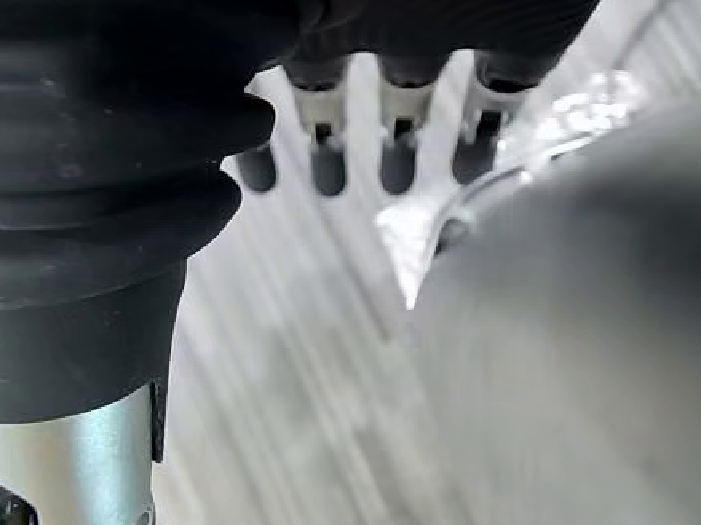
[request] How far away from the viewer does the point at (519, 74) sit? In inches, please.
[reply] 4.4in.
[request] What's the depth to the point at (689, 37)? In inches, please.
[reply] 21.7in.
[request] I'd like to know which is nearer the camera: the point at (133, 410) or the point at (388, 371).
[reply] The point at (133, 410).
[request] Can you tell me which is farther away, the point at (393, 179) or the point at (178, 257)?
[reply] The point at (393, 179).
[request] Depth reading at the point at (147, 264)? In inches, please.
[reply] 2.4in.
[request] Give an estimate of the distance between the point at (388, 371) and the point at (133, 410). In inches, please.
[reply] 21.3in.
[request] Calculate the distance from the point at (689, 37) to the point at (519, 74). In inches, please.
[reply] 23.7in.
